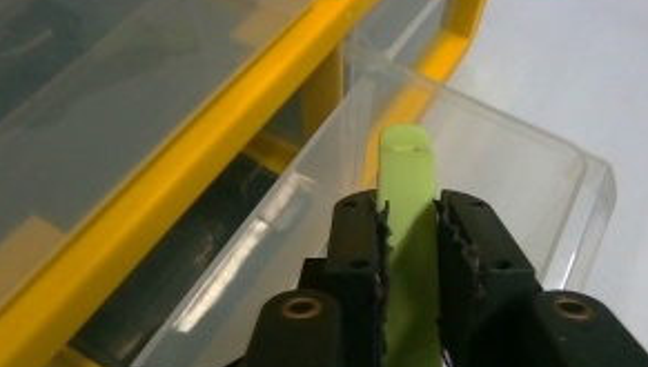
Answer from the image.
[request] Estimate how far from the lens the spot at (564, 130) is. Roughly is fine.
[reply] Roughly 10 in from the viewpoint.
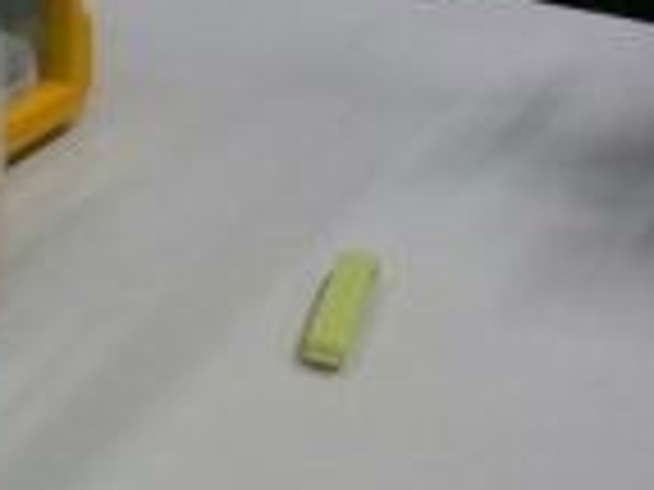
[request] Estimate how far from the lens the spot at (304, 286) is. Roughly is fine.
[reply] Roughly 14 in from the viewpoint.
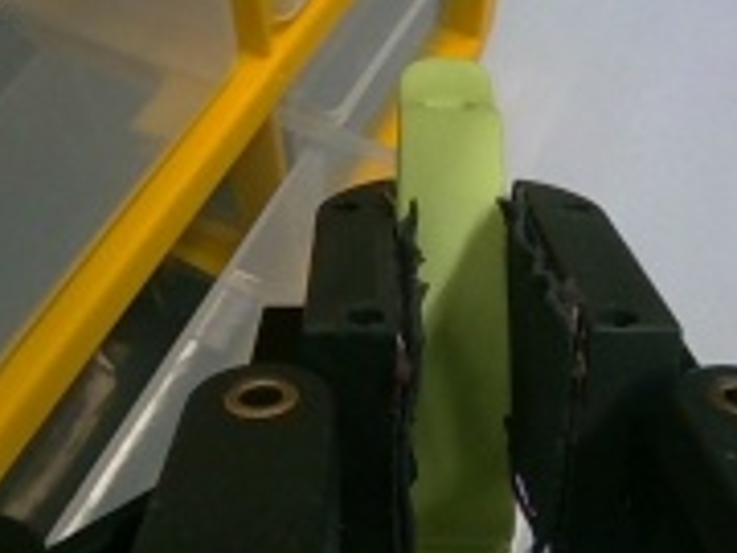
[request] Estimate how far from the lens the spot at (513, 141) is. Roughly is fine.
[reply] Roughly 13 in from the viewpoint.
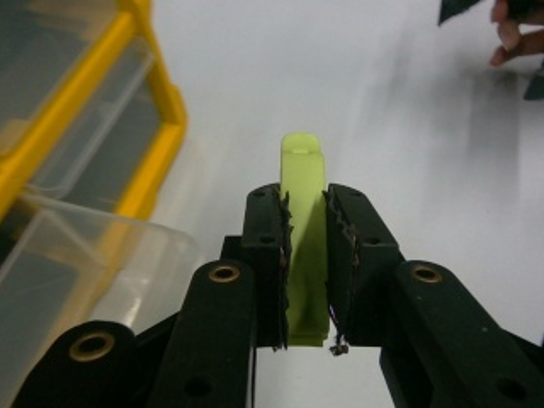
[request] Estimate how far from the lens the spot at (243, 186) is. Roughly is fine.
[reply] Roughly 12 in from the viewpoint.
